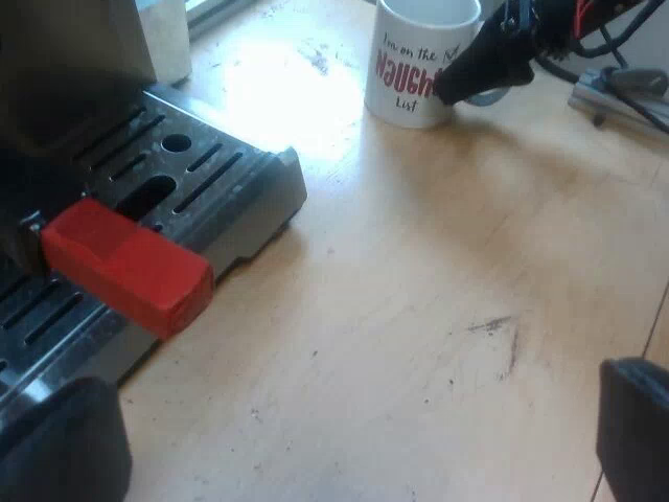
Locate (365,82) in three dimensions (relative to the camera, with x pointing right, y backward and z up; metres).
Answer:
(0.020, -0.568, 0.165)

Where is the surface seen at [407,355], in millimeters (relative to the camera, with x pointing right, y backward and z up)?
(39, -390, -54)

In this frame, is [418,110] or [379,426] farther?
[418,110]

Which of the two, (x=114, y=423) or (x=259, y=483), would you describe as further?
(x=259, y=483)

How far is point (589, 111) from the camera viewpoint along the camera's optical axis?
0.577 metres

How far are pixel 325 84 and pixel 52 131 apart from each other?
249 millimetres

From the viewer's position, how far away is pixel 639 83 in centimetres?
56.9

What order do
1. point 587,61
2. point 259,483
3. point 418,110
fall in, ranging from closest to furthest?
point 259,483 → point 418,110 → point 587,61

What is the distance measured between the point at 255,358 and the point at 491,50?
0.874 ft

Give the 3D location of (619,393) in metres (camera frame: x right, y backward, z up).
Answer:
(0.048, -0.110, -0.022)

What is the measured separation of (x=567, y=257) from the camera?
45.8cm

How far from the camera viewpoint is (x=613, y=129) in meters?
0.563

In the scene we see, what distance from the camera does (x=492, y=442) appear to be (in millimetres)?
359

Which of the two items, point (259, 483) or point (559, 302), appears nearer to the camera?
point (259, 483)

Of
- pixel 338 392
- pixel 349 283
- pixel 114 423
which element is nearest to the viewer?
pixel 114 423

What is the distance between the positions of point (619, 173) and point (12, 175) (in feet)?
1.546

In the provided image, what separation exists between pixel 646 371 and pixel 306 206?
36.8 cm

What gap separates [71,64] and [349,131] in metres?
0.222

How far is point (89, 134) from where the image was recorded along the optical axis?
1.319 ft

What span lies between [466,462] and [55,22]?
12.90 inches

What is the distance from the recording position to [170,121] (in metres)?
0.422

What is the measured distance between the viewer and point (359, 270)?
0.429 meters

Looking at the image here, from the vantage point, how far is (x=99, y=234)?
0.181m
